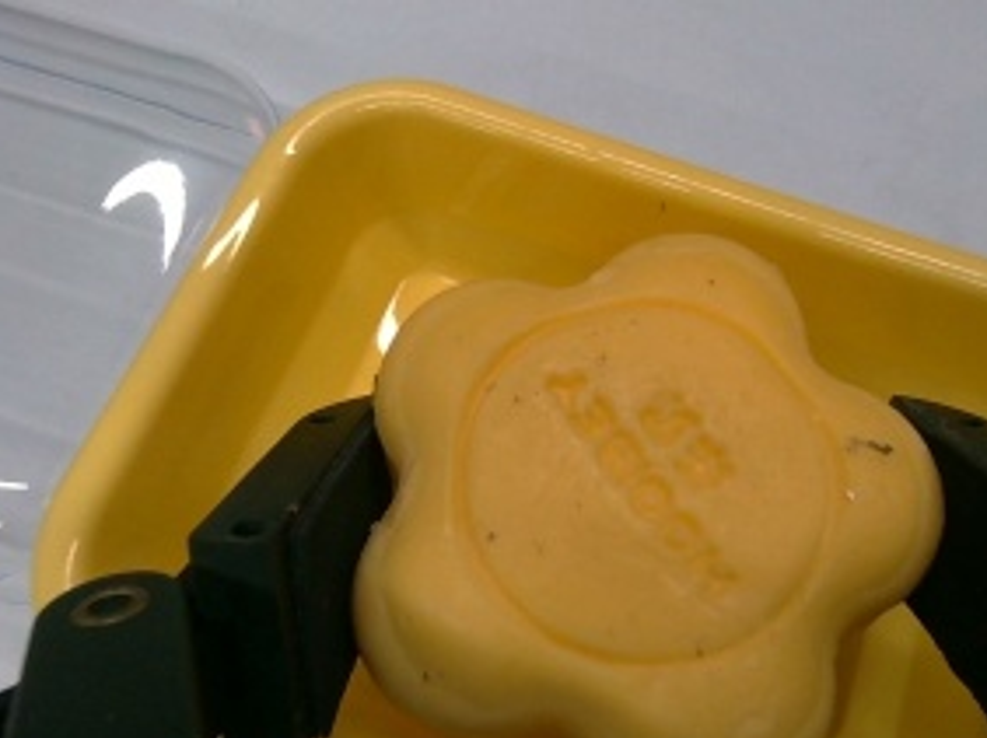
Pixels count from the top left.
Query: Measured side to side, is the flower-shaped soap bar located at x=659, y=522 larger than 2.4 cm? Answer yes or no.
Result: yes
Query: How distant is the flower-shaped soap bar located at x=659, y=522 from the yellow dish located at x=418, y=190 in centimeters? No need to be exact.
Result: 7
